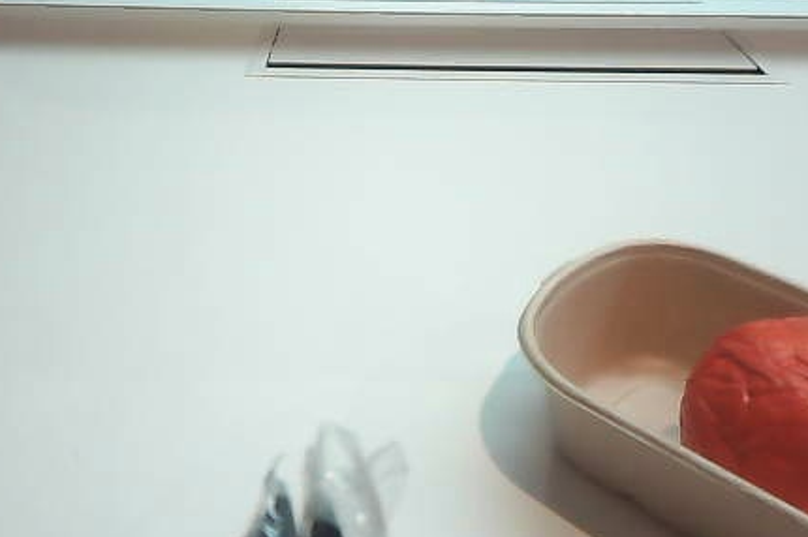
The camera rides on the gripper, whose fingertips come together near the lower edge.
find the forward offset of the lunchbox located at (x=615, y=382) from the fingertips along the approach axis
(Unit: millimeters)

Projected onto the approach axis, the distance from the fingertips to the lunchbox located at (x=615, y=382) comes to 199 millimeters.

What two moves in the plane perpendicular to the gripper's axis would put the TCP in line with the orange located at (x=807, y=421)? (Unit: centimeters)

The in-plane displacement from the gripper axis to the orange located at (x=807, y=421) amounts to 12.7 centimeters to the right and 9.3 centimeters down.

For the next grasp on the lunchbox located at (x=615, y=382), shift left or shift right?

Relative to the end effector, the lunchbox located at (x=615, y=382) falls on the right.

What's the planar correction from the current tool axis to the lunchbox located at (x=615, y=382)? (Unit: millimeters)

Aligning the claw with the lunchbox located at (x=615, y=382) in the gripper's frame takes 101 millimeters to the right and 155 millimeters down.

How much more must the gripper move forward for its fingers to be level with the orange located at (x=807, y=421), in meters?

To be level with the orange located at (x=807, y=421), the gripper must still advance 0.114 meters.

